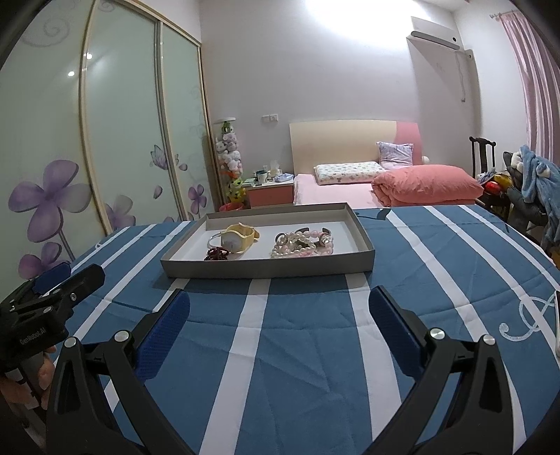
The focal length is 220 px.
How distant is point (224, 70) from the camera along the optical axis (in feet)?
5.98

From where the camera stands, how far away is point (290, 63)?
1754 mm

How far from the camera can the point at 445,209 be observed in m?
0.43

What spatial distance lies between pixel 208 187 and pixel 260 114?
3.037ft

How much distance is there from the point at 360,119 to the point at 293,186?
102.3 centimetres

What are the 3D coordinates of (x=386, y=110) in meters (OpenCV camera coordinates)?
(1.132, -1.234, 1.842)

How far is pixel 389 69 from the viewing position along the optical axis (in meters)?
1.64

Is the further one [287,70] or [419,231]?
[287,70]

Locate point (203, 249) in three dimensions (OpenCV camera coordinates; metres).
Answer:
(-0.145, 0.043, 0.390)

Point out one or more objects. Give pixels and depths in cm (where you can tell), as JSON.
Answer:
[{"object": "grey tray", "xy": [266, 268], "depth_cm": 28.2}, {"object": "yellow watch", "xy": [238, 239], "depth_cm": 35.0}, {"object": "dark red bead bracelet", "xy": [217, 253]}]

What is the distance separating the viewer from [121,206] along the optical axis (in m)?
0.97

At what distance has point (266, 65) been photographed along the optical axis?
178.2 centimetres

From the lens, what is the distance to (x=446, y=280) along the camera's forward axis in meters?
0.22

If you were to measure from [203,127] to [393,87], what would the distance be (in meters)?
2.08

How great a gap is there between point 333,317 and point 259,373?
98 mm

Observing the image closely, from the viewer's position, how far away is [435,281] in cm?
22.5

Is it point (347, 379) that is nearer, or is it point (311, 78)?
point (347, 379)

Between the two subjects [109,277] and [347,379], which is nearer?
[347,379]
